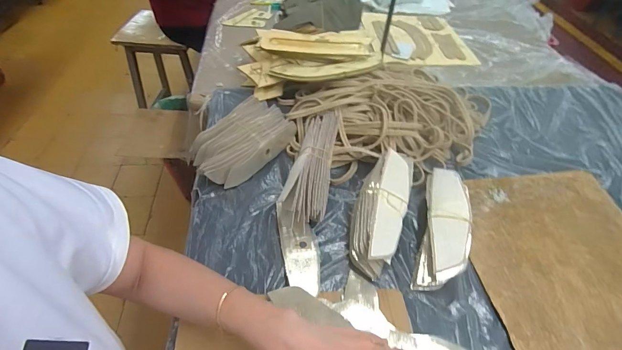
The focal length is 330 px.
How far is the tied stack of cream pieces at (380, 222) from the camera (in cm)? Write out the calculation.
Endpoints: (397, 152), (363, 275)
Actual span ≈ 19.4 cm
Span in pixels = sqrt((397 - 363)^2 + (275 - 152)^2) = 128 px
Distance = focal length * actual span / span in pixels = 330 * 19.4 / 128 = 50.0 cm
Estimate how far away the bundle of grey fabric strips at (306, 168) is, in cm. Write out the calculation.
Endpoints: (318, 115), (301, 224)
Actual span ≈ 18.3 cm
Span in pixels = sqrt((318 - 301)^2 + (224 - 115)^2) = 110 px
Distance = focal length * actual span / span in pixels = 330 * 18.3 / 110 = 54.9 cm
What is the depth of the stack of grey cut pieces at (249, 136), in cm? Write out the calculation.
Endpoints: (200, 174), (280, 109)
Actual span ≈ 18.5 cm
Span in pixels = sqrt((280 - 200)^2 + (174 - 109)^2) = 103 px
Distance = focal length * actual span / span in pixels = 330 * 18.5 / 103 = 59.3 cm
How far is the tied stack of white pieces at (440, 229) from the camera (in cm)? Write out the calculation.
Endpoints: (453, 170), (434, 290)
Actual span ≈ 17.8 cm
Span in pixels = sqrt((453 - 434)^2 + (290 - 170)^2) = 121 px
Distance = focal length * actual span / span in pixels = 330 * 17.8 / 121 = 48.5 cm
